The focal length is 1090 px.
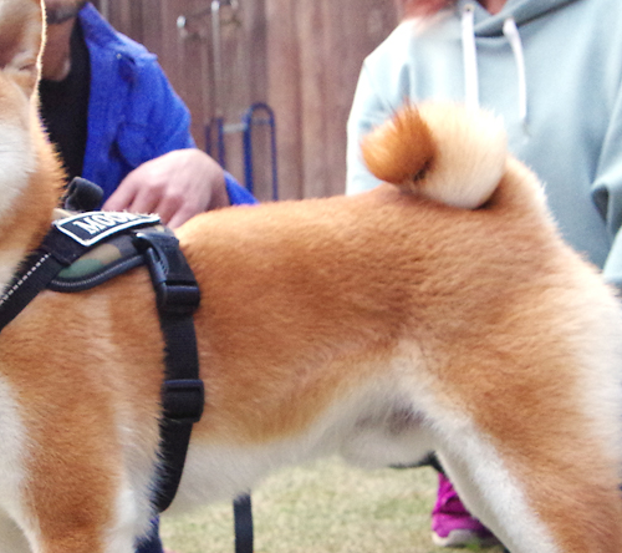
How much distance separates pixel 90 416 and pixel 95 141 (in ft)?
3.79

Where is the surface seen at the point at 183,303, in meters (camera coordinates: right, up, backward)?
(-0.18, -0.04, -1.57)

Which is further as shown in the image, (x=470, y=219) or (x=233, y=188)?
(x=233, y=188)

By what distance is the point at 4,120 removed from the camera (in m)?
1.52

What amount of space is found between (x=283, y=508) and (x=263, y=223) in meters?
1.71

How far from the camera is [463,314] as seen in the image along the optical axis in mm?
1638

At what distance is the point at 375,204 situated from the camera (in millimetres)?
1766

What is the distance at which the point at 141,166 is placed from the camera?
234 centimetres

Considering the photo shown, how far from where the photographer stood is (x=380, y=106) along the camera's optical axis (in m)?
2.79

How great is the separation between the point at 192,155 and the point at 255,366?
0.80m

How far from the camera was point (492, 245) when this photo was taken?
5.59ft

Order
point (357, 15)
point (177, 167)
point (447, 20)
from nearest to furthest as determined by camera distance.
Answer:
point (177, 167), point (447, 20), point (357, 15)

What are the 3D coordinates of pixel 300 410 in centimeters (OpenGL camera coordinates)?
(-2, -20, -166)

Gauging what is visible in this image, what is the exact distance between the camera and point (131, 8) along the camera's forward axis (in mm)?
9123

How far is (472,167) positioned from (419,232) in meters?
0.13

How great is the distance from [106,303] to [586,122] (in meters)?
1.42

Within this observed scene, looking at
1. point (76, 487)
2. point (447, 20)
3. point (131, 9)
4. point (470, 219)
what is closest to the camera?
point (76, 487)

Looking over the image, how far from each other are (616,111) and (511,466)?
3.88ft

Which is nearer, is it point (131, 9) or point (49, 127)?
point (49, 127)

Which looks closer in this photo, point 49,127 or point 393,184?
point 393,184

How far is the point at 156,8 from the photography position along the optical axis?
8.58 m

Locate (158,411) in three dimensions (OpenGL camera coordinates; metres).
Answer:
(-0.22, -0.19, -1.55)

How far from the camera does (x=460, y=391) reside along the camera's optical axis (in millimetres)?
1599
